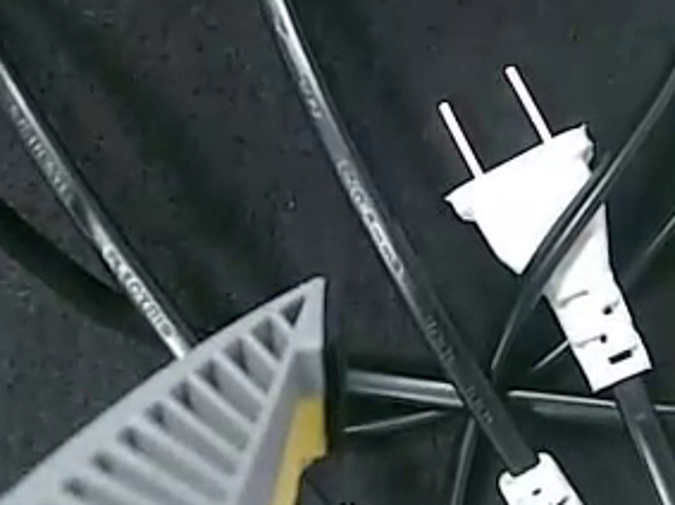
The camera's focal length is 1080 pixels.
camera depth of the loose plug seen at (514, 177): 16.8 cm
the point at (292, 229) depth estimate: 18.4 cm
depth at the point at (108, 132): 18.6 cm
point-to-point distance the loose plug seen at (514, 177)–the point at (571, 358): 3.3 cm
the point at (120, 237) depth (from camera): 17.8 cm
